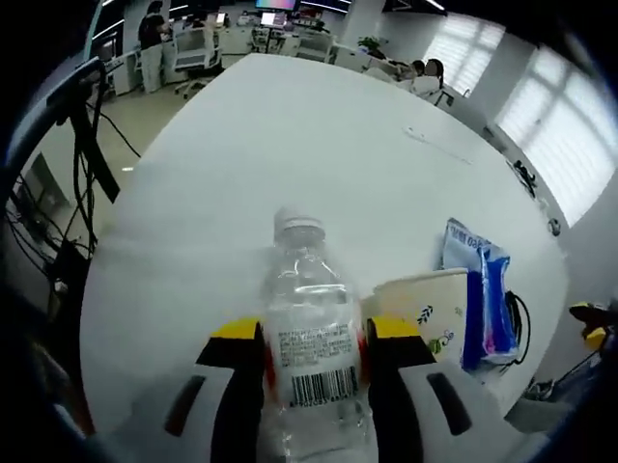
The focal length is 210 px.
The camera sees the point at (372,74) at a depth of 1707 mm.
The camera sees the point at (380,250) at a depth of 189 mm.
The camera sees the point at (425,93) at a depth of 1542 mm.
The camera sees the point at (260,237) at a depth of 166 mm.
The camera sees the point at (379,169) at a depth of 264 mm.
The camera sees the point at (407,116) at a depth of 468 mm.
